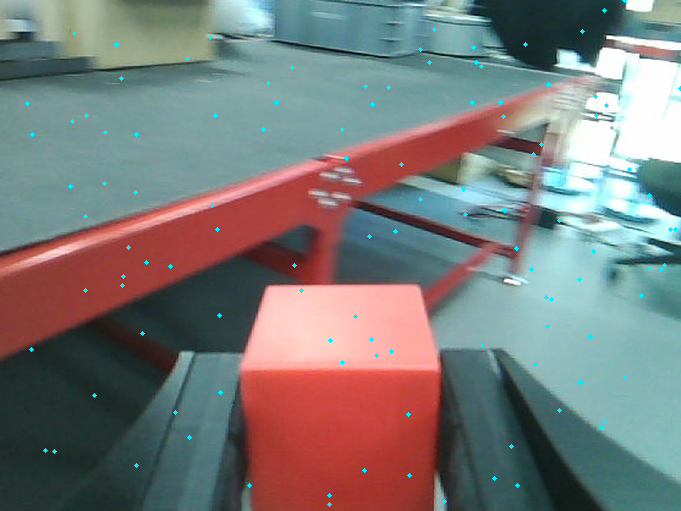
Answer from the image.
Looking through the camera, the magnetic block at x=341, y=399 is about 10.2 centimetres away.
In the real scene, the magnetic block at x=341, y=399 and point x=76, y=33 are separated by 143.3 centimetres, point to point.
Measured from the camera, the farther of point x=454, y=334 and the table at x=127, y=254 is point x=454, y=334.
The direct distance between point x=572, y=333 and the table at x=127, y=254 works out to 281.8 centimetres.
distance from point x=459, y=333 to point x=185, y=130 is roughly 228.2 centimetres
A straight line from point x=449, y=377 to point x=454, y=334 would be 298.6 centimetres long.
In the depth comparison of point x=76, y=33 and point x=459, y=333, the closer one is point x=76, y=33.
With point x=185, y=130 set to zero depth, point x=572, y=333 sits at 212.9 centimetres.
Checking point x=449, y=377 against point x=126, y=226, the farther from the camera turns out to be point x=126, y=226.
